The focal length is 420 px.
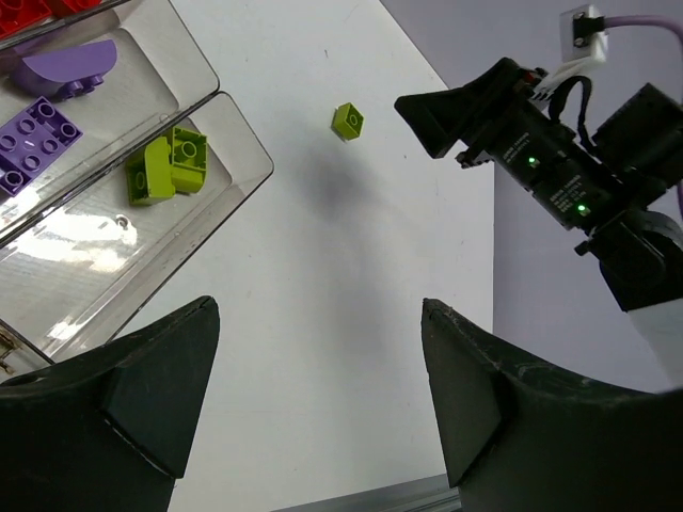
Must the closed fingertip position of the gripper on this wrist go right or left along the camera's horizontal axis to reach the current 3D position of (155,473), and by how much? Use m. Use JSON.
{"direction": "left", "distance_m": 0.037}

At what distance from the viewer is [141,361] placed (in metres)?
0.091

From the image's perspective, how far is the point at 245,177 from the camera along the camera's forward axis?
0.391m

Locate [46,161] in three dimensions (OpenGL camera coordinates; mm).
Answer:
(-186, 64, -269)

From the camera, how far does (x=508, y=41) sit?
68.9 cm

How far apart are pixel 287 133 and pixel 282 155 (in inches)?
1.09

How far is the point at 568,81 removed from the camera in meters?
0.344

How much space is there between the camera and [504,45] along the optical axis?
69.7cm

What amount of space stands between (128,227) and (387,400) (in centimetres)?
40.7

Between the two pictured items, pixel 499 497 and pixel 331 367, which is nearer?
pixel 499 497

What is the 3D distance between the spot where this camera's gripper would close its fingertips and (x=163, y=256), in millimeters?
227

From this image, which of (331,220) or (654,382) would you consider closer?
(331,220)

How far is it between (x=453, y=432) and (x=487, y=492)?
24 millimetres

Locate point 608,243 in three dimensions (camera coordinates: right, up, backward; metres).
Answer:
(0.217, 0.013, -0.327)

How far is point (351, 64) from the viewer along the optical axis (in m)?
0.572

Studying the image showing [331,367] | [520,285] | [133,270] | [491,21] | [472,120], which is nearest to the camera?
[133,270]

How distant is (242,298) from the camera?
0.405 m

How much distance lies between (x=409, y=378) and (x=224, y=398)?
326 mm

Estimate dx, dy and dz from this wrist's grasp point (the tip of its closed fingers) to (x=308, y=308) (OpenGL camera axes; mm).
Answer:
(-22, -38, -323)

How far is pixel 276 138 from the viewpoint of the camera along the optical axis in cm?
45.6

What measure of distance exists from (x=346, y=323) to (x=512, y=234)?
62.6 centimetres

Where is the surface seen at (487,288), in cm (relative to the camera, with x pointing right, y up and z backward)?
(32.6, -6.0, -88.8)

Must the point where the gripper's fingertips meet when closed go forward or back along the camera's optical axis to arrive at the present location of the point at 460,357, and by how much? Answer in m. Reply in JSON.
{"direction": "back", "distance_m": 0.047}

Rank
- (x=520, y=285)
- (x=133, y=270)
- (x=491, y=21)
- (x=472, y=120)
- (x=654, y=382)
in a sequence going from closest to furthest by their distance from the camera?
(x=133, y=270)
(x=472, y=120)
(x=491, y=21)
(x=654, y=382)
(x=520, y=285)

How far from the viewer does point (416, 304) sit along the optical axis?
2.144 feet

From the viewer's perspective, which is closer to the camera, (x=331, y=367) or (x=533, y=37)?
(x=331, y=367)

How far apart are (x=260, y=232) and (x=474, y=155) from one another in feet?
0.718
